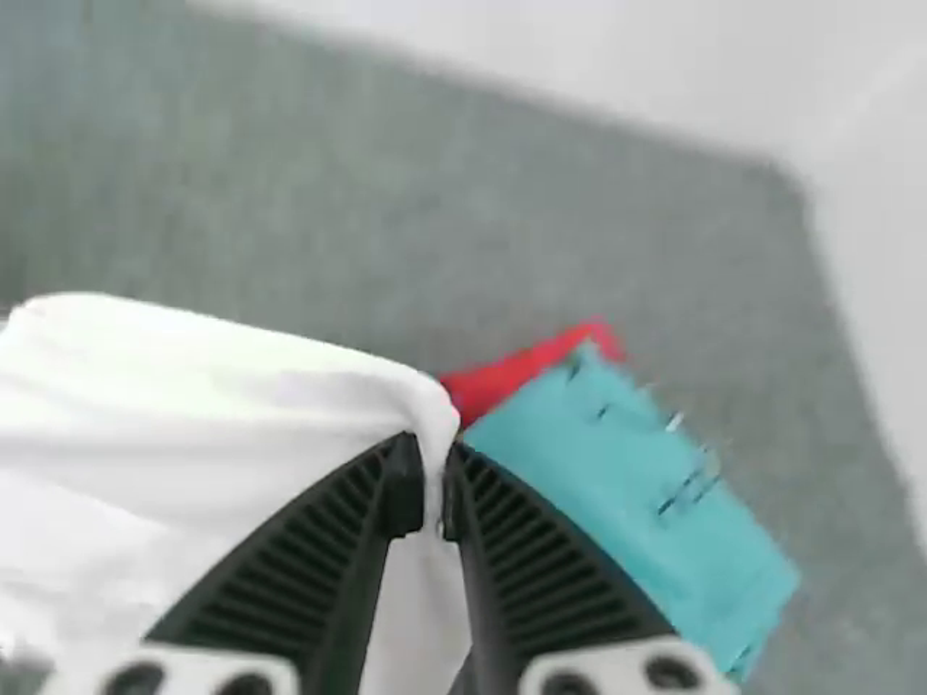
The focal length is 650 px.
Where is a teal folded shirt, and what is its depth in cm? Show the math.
Pixel: (638, 479)
Opposite edges: (523, 387), (778, 616)
Span in the image = √((778 − 523)² + (616 − 387)²) = 343 px
True span ≈ 16.9 cm
Depth = focal length × true span / span in the image = 650 × 16.9 / 343 = 32.0 cm
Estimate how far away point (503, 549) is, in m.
0.101
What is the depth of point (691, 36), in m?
0.494
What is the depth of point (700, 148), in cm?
59.2
